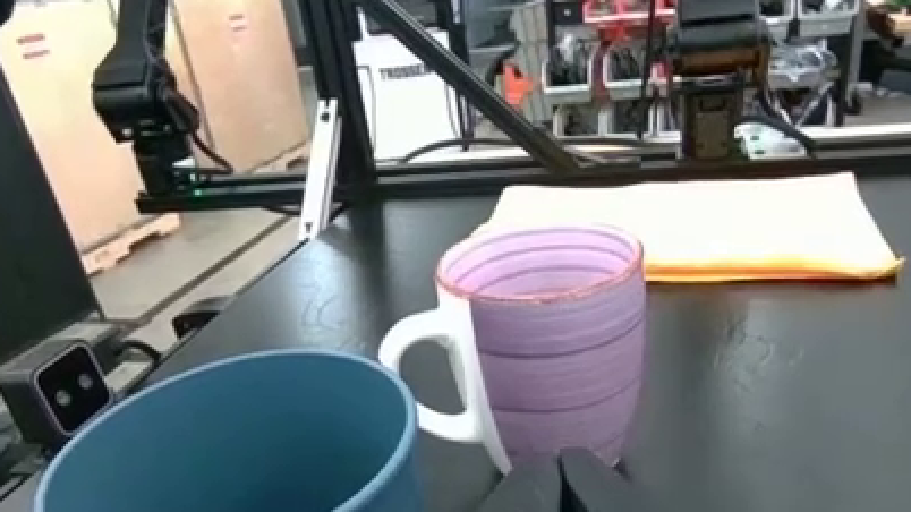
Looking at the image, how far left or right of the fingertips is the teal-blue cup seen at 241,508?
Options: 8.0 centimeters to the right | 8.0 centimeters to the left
8.0 centimeters to the left
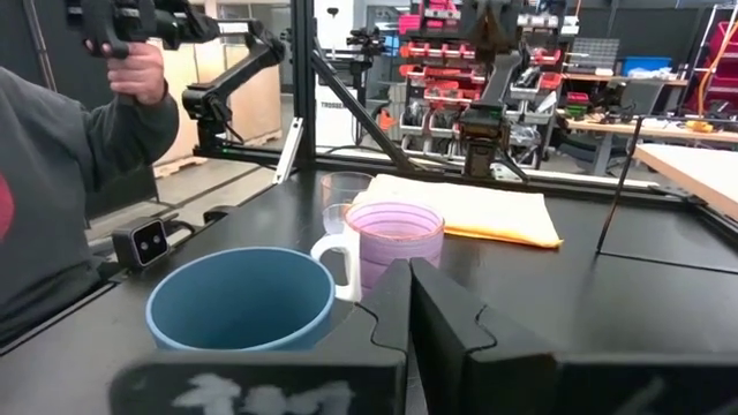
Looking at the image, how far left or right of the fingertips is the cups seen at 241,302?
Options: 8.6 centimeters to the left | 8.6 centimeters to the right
8.6 centimeters to the left
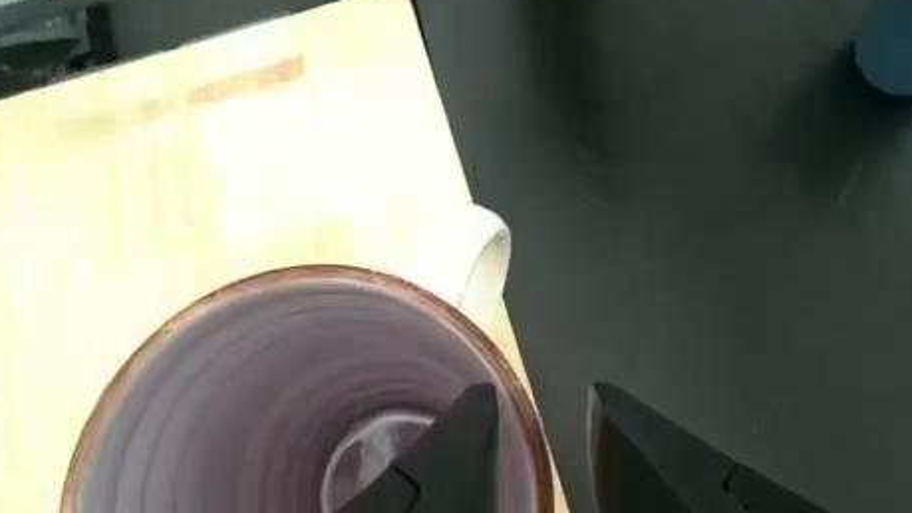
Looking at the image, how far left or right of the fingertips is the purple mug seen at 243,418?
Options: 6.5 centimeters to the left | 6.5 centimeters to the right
6.5 centimeters to the left
